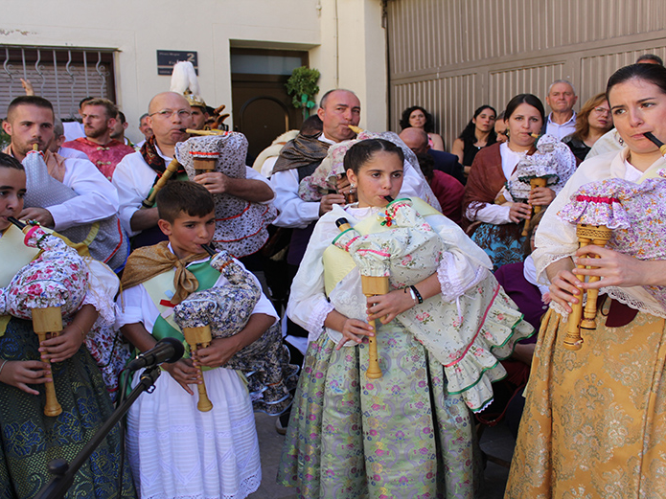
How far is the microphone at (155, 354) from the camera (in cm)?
166.8
